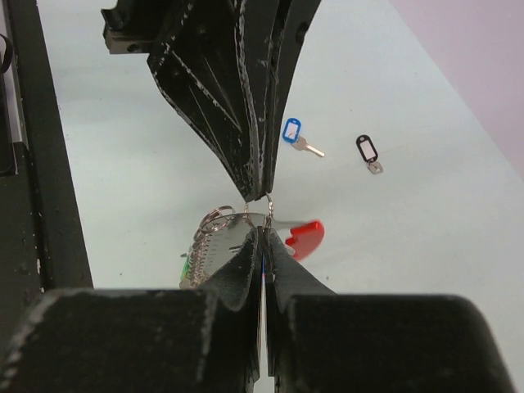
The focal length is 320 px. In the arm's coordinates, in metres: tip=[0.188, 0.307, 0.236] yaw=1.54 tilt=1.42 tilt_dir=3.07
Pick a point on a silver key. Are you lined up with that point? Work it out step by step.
Silver key: pixel (300, 145)
Going straight down, the gripper lands at: (210, 317)
Offset right in the image ≈ 0.111 m
Offset up in the image ≈ 0.243 m
Image right, in the arm's axes = (cos(yaw), sin(yaw)) = (cos(1.54), sin(1.54)) = (0.031, 1.000)
Image up, in the arm's axes = (-sin(yaw), cos(yaw)) = (-1.000, 0.031)
Move = offset right * image right + offset up * image up = 0.111 * (0.031, 1.000) + 0.243 * (-1.000, 0.031) = (-0.240, 0.119) m
New position = tip + move = (0.188, 0.307) + (-0.240, 0.119) = (-0.052, 0.426) m
Length of the move = sqrt((-0.240)^2 + 0.119^2) = 0.268 m
Lined up (within 0.02 m)? 0.268 >= 0.02, so no
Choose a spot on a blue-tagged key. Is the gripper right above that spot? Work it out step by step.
Blue-tagged key: pixel (291, 130)
Going straight down, the gripper lands at: (210, 317)
Offset right in the image ≈ 0.096 m
Offset up in the image ≈ 0.264 m
Image right, in the arm's axes = (cos(yaw), sin(yaw)) = (cos(1.54), sin(1.54)) = (0.031, 1.000)
Image up, in the arm's axes = (-sin(yaw), cos(yaw)) = (-1.000, 0.031)
Move = offset right * image right + offset up * image up = 0.096 * (0.031, 1.000) + 0.264 * (-1.000, 0.031) = (-0.261, 0.104) m
New position = tip + move = (0.188, 0.307) + (-0.261, 0.104) = (-0.073, 0.411) m
Length of the move = sqrt((-0.261)^2 + 0.104^2) = 0.281 m
Lined up (within 0.02 m)? 0.281 >= 0.02, so no
